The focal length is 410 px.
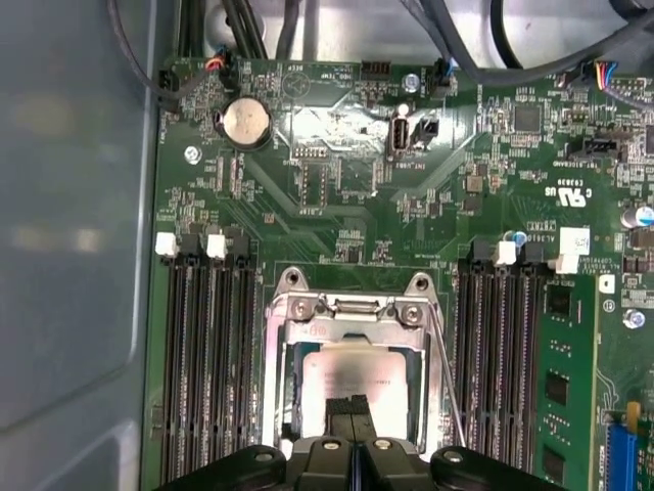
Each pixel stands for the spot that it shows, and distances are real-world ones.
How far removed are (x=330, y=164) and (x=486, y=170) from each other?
0.068 meters

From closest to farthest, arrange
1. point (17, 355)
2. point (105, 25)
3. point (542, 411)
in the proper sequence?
point (17, 355) < point (105, 25) < point (542, 411)

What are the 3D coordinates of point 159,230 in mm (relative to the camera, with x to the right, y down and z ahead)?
(-72, -8, 178)

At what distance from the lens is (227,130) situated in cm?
17.3

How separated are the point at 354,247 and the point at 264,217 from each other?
0.135 feet

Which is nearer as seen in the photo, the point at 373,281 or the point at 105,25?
the point at 105,25

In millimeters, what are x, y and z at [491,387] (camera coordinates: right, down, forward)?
(70, 58, 171)

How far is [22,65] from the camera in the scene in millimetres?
104

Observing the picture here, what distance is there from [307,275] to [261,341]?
34 mm

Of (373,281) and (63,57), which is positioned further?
(373,281)

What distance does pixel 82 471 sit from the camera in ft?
0.457

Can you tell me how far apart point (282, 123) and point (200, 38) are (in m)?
0.065

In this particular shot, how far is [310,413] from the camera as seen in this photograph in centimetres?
16.6

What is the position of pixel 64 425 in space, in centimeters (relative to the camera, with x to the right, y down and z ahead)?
(-8.2, 5.5, 12.7)

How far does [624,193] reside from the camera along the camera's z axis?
17.6 centimetres

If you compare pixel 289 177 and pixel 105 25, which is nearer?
pixel 105 25

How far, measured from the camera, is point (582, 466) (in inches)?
5.65

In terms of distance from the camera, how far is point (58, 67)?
117 millimetres

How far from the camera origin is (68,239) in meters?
0.125

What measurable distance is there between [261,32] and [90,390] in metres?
0.172

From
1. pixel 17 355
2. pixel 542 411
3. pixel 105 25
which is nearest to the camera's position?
pixel 17 355

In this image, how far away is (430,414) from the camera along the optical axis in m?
0.172

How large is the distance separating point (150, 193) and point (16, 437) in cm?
10.2
